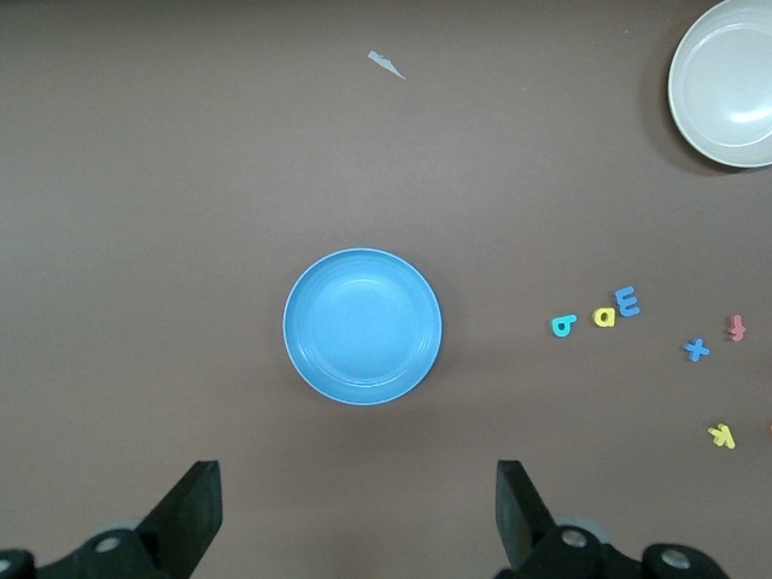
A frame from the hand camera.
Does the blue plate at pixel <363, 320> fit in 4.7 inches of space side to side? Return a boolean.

false

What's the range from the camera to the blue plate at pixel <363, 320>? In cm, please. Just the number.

59.8

